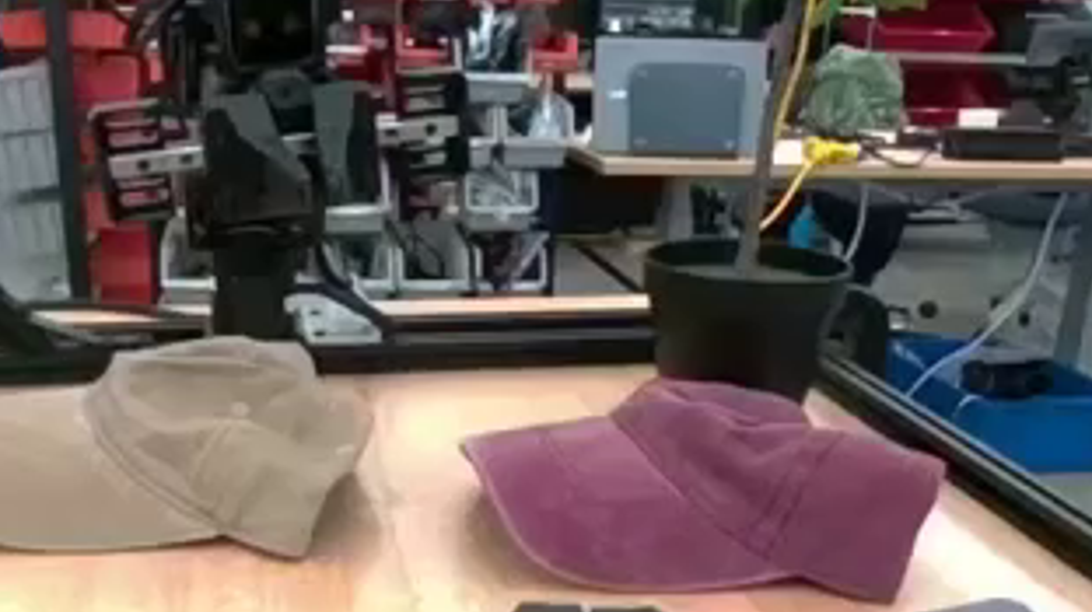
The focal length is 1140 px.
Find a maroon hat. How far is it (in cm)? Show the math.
Position in the image: (694, 494)
Edges: (479, 477), (934, 496)
Apparent size = sqrt((934 - 479)^2 + (496 - 477)^2) = 455 px
Actual size: about 19.0 cm
Depth = focal length * actual size / apparent size = 1140 * 19.0 / 455 = 47.6 cm
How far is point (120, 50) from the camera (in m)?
2.302
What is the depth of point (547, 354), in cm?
76.3
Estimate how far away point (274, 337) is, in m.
0.719
